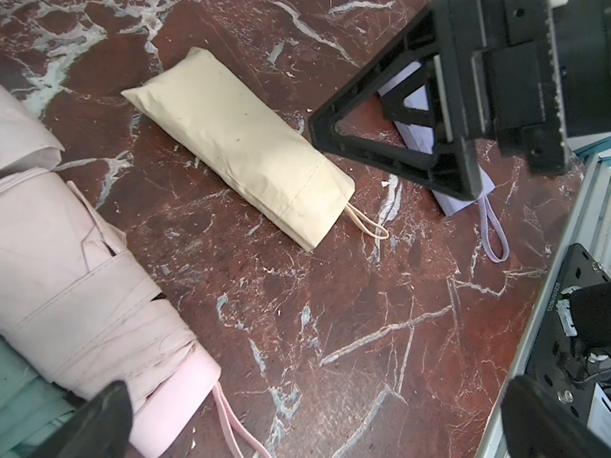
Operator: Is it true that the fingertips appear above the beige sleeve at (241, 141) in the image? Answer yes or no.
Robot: no
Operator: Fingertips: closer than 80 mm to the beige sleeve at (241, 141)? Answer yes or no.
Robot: no
